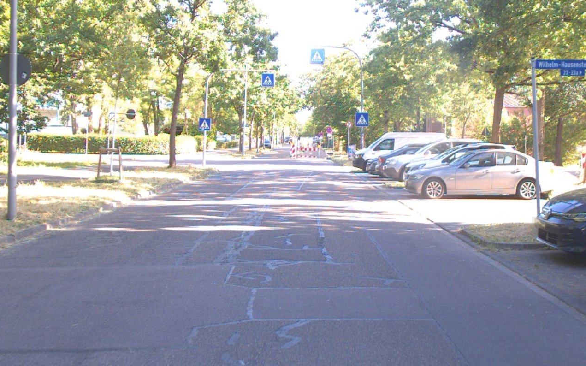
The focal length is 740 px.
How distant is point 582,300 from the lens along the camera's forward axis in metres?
7.55

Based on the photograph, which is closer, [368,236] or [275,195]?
[368,236]

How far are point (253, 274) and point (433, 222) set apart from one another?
7.07 metres

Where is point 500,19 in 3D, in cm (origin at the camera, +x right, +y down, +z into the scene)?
(720, -541, 2524)

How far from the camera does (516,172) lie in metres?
21.5

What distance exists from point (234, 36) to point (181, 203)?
1971cm

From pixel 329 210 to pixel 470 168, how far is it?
20.8 feet

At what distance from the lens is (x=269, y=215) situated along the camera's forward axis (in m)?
16.0

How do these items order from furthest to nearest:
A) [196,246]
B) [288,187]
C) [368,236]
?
[288,187] > [368,236] > [196,246]

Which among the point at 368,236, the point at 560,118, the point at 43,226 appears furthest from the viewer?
the point at 560,118

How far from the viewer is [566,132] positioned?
213ft

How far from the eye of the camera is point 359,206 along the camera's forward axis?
18.3m

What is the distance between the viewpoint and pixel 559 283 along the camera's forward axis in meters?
8.56

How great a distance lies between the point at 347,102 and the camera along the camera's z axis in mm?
75125

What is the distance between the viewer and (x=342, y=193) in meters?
23.0

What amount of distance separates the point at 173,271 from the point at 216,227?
4.74 m

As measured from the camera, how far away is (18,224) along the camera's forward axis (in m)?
13.2

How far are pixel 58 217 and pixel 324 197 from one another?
820 cm

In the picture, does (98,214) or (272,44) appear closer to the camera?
(98,214)

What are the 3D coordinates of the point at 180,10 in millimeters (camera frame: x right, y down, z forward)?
(-4979, -7262, 32846)

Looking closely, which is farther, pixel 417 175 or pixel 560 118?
pixel 560 118

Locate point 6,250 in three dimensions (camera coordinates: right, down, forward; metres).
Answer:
(-4.21, 0.94, 11.22)

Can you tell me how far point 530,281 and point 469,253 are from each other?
208 cm
